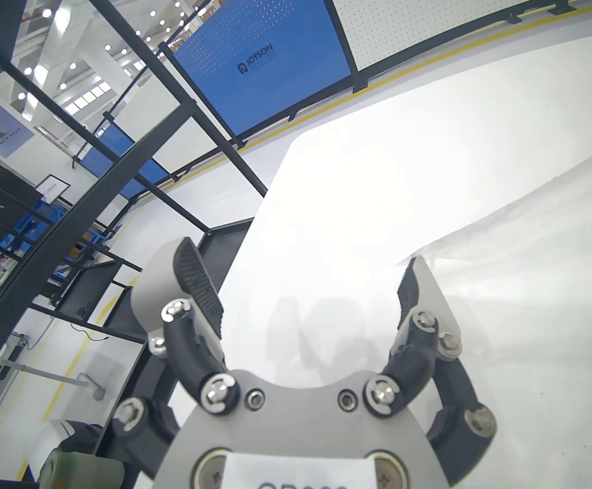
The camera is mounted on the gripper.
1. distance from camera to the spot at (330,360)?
Approximately 0.156 metres.
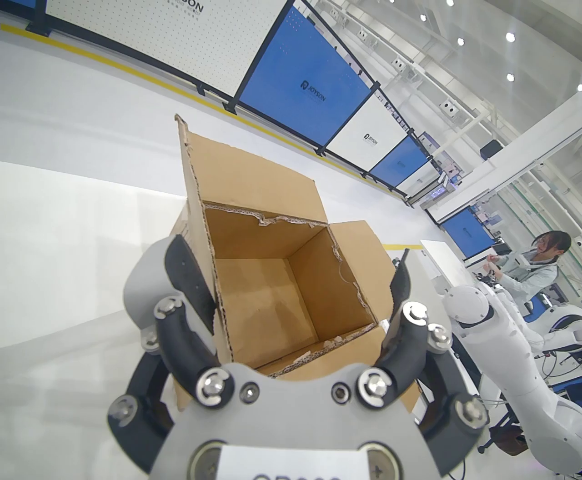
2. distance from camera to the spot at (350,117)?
Approximately 2.919 metres.
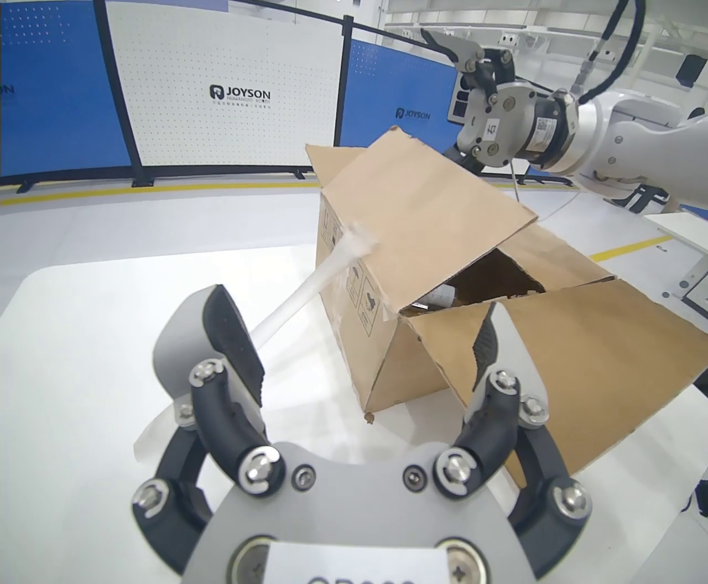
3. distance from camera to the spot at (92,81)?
Approximately 1.388 metres.
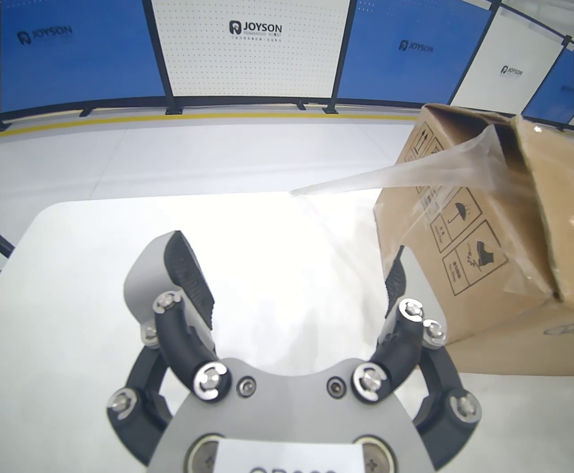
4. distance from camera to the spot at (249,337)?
Approximately 0.219 metres.
